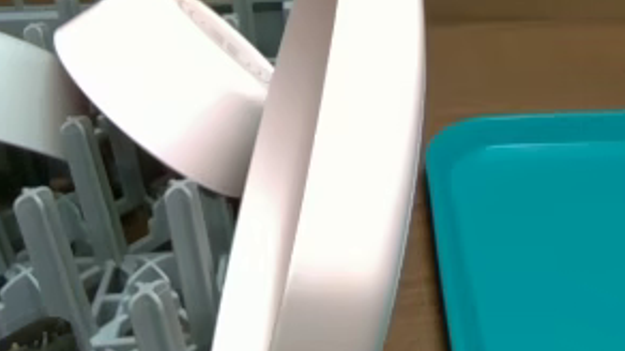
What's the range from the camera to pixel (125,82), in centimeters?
29.2 centimeters
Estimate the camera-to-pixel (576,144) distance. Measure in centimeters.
42.4 centimeters
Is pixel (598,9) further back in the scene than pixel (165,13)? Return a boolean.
true
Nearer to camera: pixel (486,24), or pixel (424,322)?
pixel (424,322)
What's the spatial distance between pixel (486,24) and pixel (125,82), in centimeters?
38.8 centimeters
